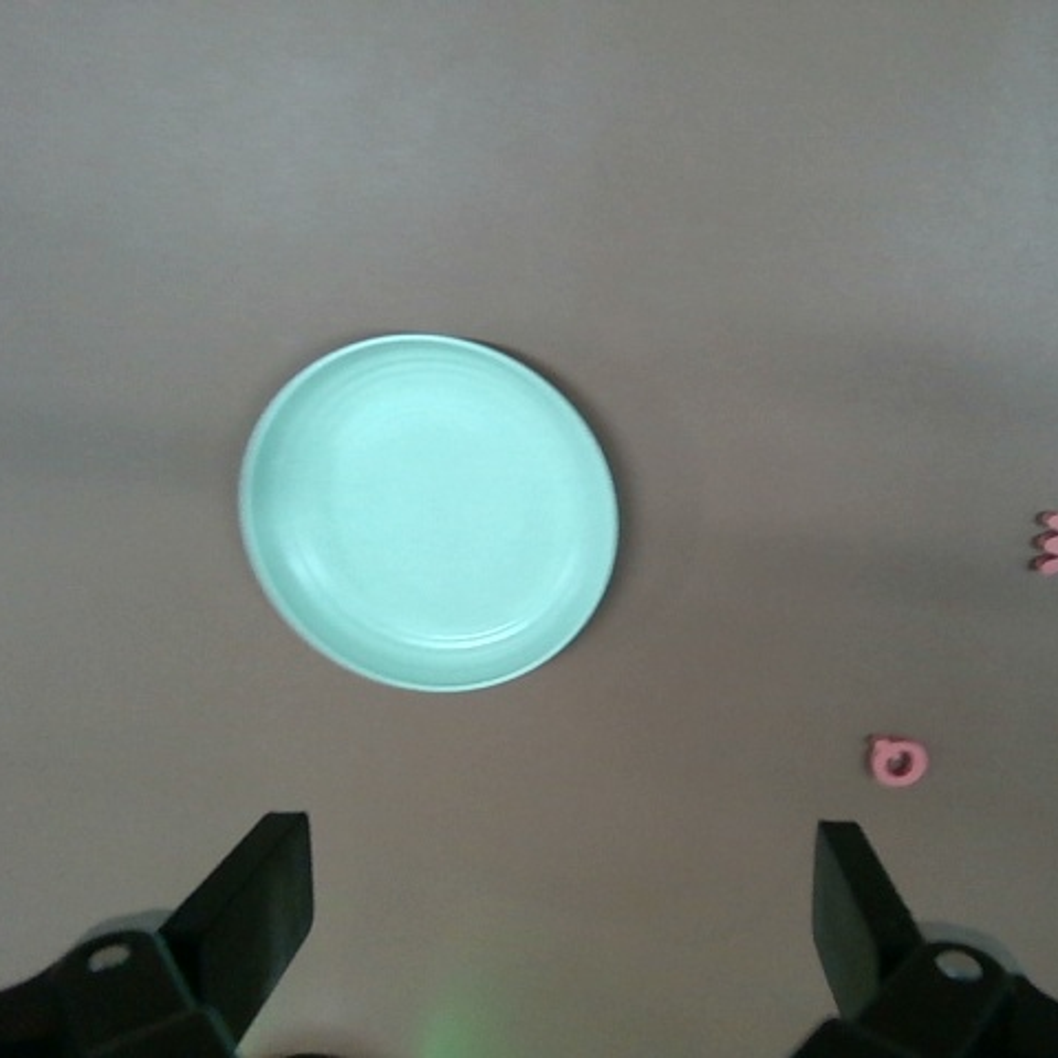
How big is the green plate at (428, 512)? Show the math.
True size ≈ 20.2 cm
Edges: (239, 513), (618, 513)
Size in pixels = 618 - 239 = 379 px
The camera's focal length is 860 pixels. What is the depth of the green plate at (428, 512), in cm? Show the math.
Depth = focal length · true size / size in pixels = 860 · 20.2 / 379 = 45.8 cm
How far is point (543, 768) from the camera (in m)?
0.537
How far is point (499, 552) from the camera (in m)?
0.482
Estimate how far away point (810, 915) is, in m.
0.574
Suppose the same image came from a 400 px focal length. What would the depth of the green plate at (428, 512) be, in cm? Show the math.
Depth = focal length · true size / size in pixels = 400 · 20.2 / 379 = 21.3 cm
